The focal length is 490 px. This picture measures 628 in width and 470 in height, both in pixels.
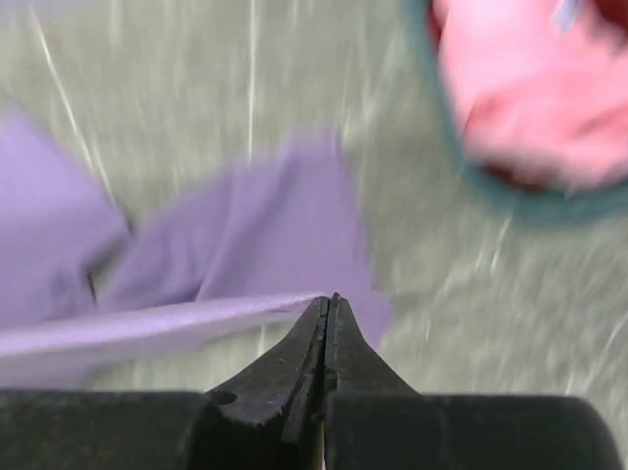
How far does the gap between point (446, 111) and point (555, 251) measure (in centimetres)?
17.8

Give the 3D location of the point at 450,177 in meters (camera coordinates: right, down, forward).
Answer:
(0.135, -0.057, 0.472)

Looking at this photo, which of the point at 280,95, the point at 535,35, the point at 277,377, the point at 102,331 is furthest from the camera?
the point at 280,95

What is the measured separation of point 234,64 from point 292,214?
0.556 feet

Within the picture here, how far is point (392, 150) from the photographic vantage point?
1.578 ft

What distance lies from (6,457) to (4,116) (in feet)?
1.913

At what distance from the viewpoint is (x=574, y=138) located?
37.4 centimetres

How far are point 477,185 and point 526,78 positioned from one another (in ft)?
0.341

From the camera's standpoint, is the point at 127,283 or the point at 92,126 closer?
the point at 127,283

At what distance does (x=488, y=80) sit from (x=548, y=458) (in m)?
0.433

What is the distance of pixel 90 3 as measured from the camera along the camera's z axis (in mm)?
531

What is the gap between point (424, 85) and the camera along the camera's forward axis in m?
0.490

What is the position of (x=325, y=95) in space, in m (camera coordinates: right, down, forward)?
(0.012, -0.142, 0.495)

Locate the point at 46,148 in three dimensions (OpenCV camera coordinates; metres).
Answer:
(-0.270, -0.087, 0.507)

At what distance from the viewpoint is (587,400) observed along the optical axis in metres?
0.428

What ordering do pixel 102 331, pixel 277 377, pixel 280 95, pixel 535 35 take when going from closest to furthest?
pixel 277 377 → pixel 535 35 → pixel 102 331 → pixel 280 95

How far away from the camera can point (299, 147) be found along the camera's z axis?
488 mm

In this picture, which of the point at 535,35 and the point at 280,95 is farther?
the point at 280,95

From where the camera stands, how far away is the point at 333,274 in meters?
0.465

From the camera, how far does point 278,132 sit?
49.2 centimetres

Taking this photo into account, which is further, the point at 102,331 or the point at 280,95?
the point at 280,95

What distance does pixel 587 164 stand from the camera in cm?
36.6

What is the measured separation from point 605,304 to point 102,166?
51.2 cm
